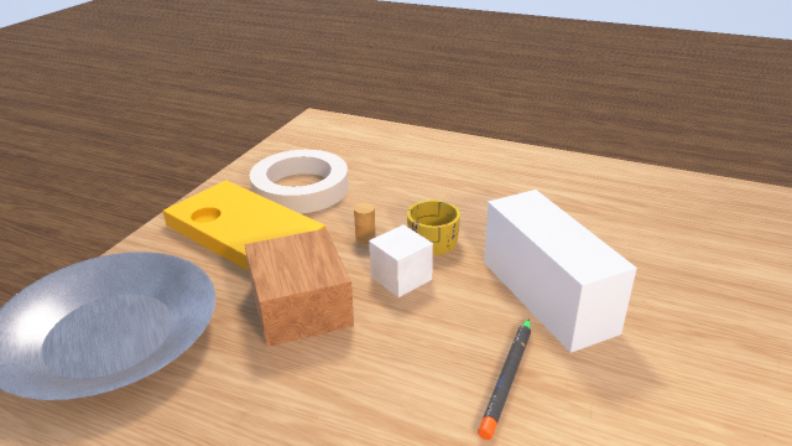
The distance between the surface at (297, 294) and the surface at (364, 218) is 15.0 cm.
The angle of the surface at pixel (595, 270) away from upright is 90°.
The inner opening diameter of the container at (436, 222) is 4.7 cm.
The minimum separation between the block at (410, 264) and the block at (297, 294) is 3.4 cm.
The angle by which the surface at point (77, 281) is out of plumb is 60°.
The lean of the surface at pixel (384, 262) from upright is 0°.
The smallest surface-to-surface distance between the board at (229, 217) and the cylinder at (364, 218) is 3.0 cm.
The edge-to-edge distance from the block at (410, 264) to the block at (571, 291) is 5.9 cm.
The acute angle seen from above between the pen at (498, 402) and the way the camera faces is 24°.
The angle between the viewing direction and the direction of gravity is 58°.
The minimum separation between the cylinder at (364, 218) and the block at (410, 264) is 4.6 cm.
